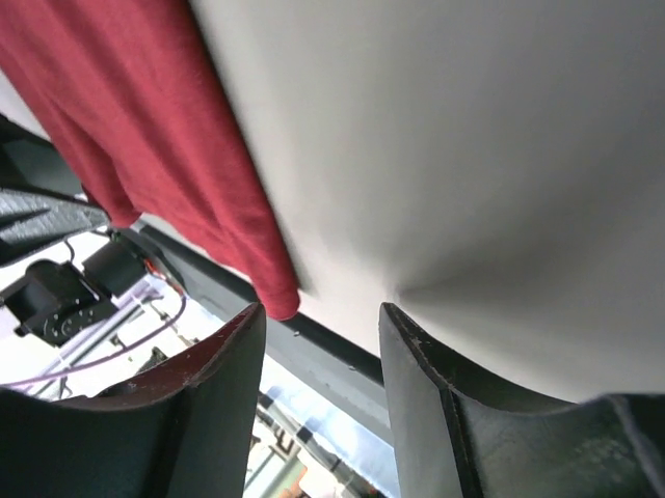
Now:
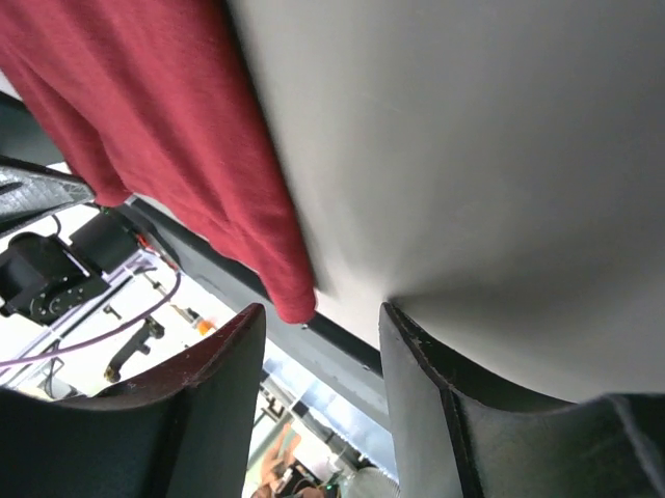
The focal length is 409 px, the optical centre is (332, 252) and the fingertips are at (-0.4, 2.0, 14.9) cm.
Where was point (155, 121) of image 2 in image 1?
[158, 144]
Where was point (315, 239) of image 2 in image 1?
[295, 239]
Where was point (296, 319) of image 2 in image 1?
[281, 314]
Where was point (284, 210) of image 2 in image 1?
[264, 211]
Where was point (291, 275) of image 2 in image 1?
[274, 272]
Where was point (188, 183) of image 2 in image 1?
[186, 196]
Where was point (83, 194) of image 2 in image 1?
[101, 219]
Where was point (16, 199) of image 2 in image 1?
[42, 224]
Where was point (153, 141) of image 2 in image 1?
[156, 161]
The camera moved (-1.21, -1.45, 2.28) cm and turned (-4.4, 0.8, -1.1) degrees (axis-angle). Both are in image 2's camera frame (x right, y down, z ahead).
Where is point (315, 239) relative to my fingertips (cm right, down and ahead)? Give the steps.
Same point in image 1: (295, 239)
Lens distortion: small
Corrected for the turn = (295, 239) rotated by (4.4, -0.8, 1.1) degrees = (290, 207)
Disparity in y = 207 − 239 = -32 px
Pixels from centre = 207 − 252 = -45 px
Depth = (focal length × move down − pixels from centre × move ahead) / disparity = (409 × (-1.45) − (-45) × 2.28) / (-32) = (-593.05 − (-102.6)) / (-32) = -490.45 / (-32) = 15.3 cm
Right of the camera = (x − centre x) × depth / focal length = (315 − 332) × 15.3 / 409 = -0.6 cm
Down from the camera = (y − centre y) × depth / focal length = (239 − 252) × 15.3 / 409 = -0.5 cm
Offset = (right, down, depth) − fingertips = (-0.6, -0.5, 15.3) − (-0.4, 2.0, 14.9) = (-0.2, -2.5, 0.4) cm
Between the fingers? no
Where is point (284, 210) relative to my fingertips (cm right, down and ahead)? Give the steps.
Same point in image 1: (264, 211)
Lens distortion: small
Corrected for the turn = (264, 211) rotated by (4.4, -0.8, 1.1) degrees = (258, 177)
Disparity in y = 177 − 210 = -33 px
Pixels from centre = 177 − 252 = -75 px
Depth = (focal length × move down − pixels from centre × move ahead) / disparity = (409 × (-1.45) − (-75) × 2.28) / (-33) = (-593.05 − (-171)) / (-33) = -422.05 / (-33) = 12.8 cm
Right of the camera = (x − centre x) × depth / focal length = (284 − 332) × 12.8 / 409 = -1.5 cm
Down from the camera = (y − centre y) × depth / focal length = (210 − 252) × 12.8 / 409 = -1.3 cm
Offset = (right, down, depth) − fingertips = (-1.5, -1.3, 12.8) − (-0.4, 2.0, 14.9) = (-1.1, -3.3, -2.1) cm
Between the fingers? no
